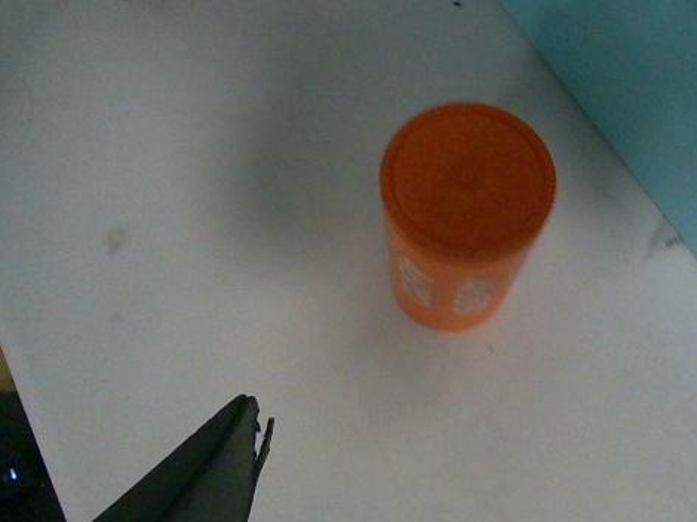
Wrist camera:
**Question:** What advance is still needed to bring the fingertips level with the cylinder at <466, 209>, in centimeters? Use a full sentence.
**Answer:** In the pointing direction, the distance still to close between the jaws and the cylinder at <466, 209> is 6.2 cm.

